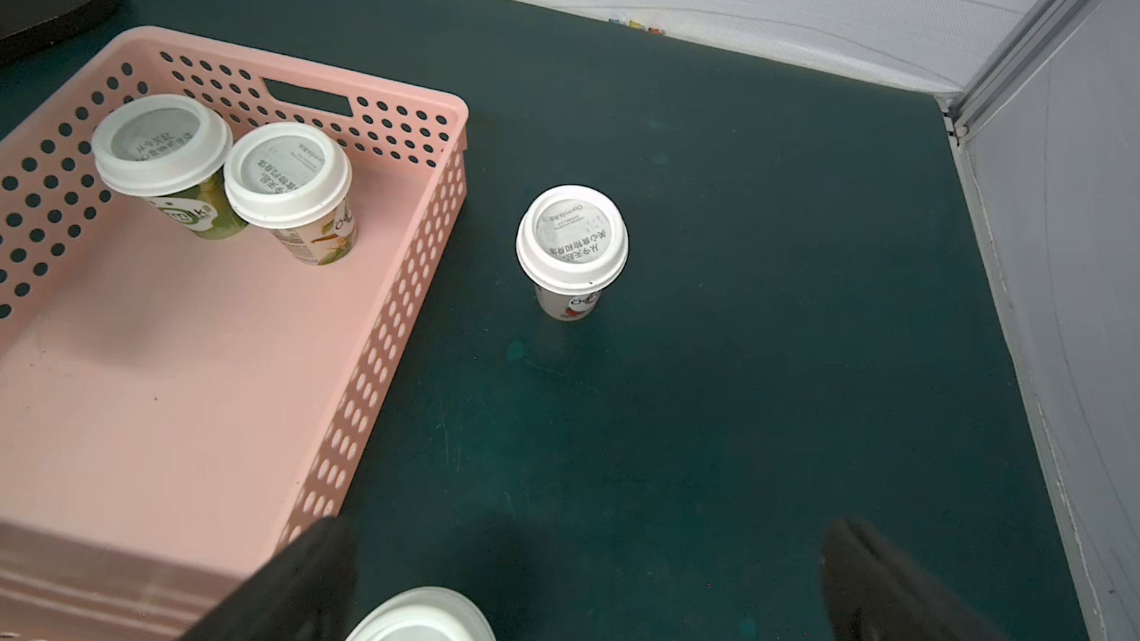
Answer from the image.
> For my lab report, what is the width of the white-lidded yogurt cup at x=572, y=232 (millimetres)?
70 millimetres
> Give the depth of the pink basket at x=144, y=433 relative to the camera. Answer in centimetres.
29.8 centimetres
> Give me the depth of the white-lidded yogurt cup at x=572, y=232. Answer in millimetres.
322 millimetres
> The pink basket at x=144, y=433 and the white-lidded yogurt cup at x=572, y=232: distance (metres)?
0.290 metres
